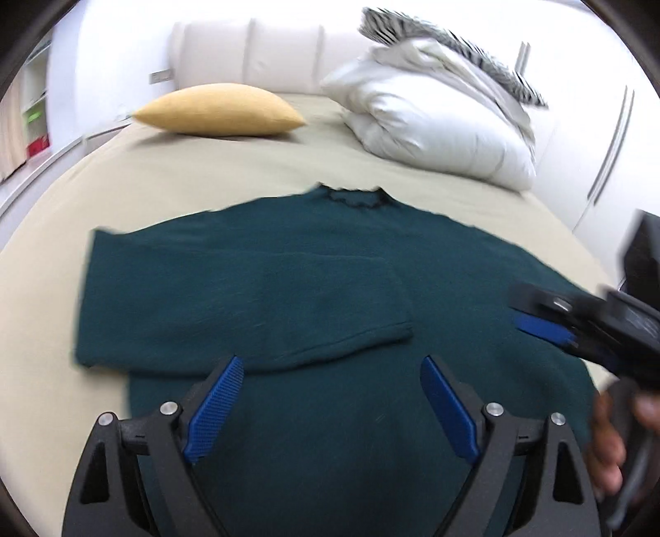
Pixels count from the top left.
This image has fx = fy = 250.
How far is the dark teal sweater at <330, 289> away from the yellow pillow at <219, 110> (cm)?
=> Measured point to point, the dark teal sweater at <330, 289> and the yellow pillow at <219, 110> are 51.1 cm apart.
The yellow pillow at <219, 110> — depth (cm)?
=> The yellow pillow at <219, 110> lies at roughly 42.5 cm from the camera.
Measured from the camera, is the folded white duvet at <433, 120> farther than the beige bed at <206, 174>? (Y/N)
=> Y
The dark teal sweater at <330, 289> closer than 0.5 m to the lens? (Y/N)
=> Y
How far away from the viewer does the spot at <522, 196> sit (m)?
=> Along the camera's viewing axis, the spot at <522, 196> is 0.696 m out.
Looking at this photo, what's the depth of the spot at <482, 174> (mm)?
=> The spot at <482, 174> sits 557 mm from the camera.
